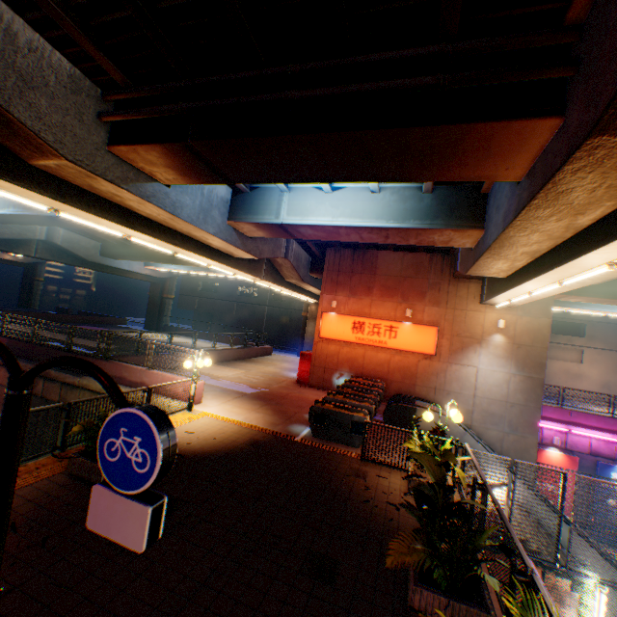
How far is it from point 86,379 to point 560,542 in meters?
20.0

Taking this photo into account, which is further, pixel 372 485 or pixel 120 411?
pixel 372 485

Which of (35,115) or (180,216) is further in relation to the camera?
(180,216)

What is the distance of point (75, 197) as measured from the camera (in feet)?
28.2

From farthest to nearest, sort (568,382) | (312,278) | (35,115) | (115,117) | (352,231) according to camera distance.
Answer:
1. (568,382)
2. (312,278)
3. (352,231)
4. (115,117)
5. (35,115)

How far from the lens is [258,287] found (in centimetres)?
4859

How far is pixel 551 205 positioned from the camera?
592 centimetres

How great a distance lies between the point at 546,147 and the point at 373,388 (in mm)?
12438

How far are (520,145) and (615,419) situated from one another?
20717 millimetres

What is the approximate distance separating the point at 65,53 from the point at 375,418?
50.9 ft

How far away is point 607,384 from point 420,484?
43499mm

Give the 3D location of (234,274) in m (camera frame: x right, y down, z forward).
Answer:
(-4.34, -2.02, 18.17)

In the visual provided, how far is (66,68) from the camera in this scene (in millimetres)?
6770

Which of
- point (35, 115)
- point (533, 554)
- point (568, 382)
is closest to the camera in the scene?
point (35, 115)

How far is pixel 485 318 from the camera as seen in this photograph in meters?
16.5

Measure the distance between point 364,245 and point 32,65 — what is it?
51.9ft

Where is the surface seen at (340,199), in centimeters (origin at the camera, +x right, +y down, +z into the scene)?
(121, -409, 1152)

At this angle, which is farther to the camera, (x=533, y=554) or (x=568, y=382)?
(x=568, y=382)

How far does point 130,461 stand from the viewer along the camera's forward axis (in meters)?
2.06

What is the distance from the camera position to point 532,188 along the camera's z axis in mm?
5766

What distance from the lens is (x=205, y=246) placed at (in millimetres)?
14062

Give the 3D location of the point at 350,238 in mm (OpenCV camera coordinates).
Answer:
(1757, -2928, 12922)

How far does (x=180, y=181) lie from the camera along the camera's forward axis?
944 cm
